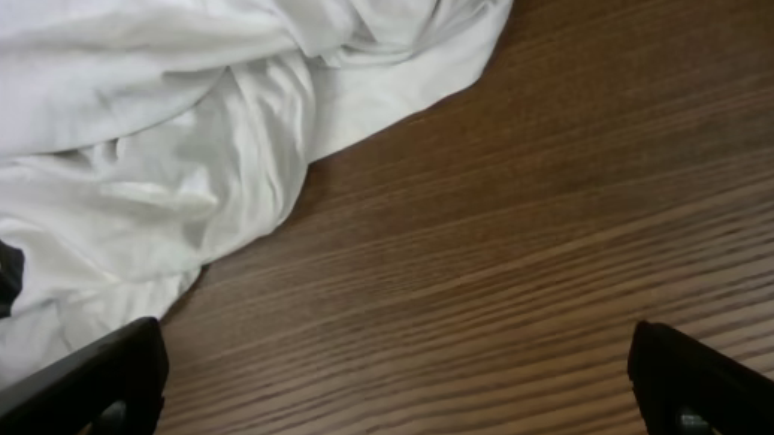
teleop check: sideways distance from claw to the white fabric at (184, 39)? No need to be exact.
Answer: left: 11 centimeters
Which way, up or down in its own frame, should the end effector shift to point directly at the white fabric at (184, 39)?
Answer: up
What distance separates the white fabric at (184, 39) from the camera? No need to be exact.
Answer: 24 centimeters
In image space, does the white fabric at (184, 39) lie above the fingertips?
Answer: yes
